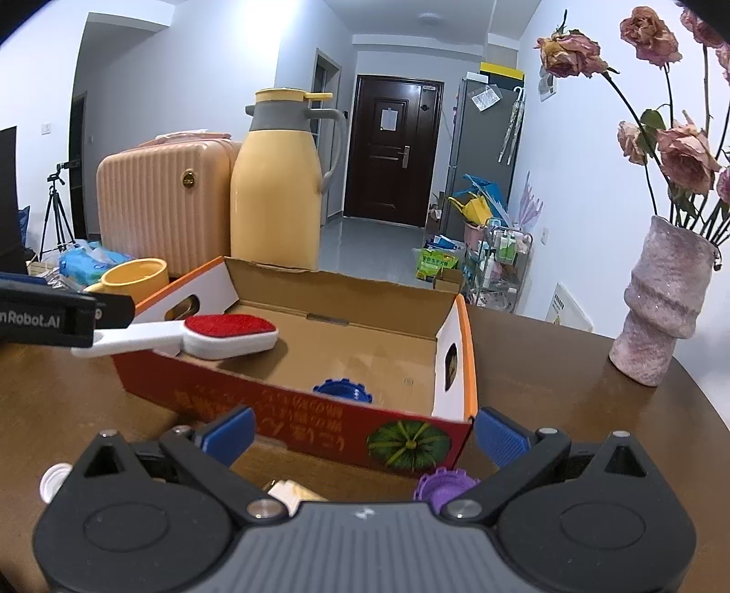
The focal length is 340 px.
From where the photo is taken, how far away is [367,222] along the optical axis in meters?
4.564

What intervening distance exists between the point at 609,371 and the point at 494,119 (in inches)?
106.77

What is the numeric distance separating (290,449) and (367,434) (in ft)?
0.241

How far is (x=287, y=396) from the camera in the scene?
224mm

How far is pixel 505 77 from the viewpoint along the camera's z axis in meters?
2.164

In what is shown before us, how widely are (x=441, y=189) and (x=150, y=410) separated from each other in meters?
4.470

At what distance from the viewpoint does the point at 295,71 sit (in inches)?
92.31

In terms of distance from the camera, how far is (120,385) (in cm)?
28.8

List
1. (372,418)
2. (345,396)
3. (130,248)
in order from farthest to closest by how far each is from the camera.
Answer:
(130,248) > (345,396) > (372,418)

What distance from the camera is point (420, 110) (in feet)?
12.315

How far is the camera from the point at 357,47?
3441mm

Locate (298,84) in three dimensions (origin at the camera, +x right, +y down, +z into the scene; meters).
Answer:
(-0.624, -2.250, 2.479)

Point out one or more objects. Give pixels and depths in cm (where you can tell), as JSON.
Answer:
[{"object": "purple toothed cap", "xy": [444, 490], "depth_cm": 21.6}, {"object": "brush", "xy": [214, 335], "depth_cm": 28.1}, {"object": "brown counter", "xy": [570, 377], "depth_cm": 39.3}, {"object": "blue toothed cap", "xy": [342, 393]}]

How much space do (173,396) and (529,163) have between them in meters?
2.496

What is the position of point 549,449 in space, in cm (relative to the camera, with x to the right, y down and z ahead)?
(4.8, 3.1, 7.5)

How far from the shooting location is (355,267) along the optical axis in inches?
118.07

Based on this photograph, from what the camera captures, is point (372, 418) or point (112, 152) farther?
point (112, 152)

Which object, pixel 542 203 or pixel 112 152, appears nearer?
pixel 542 203
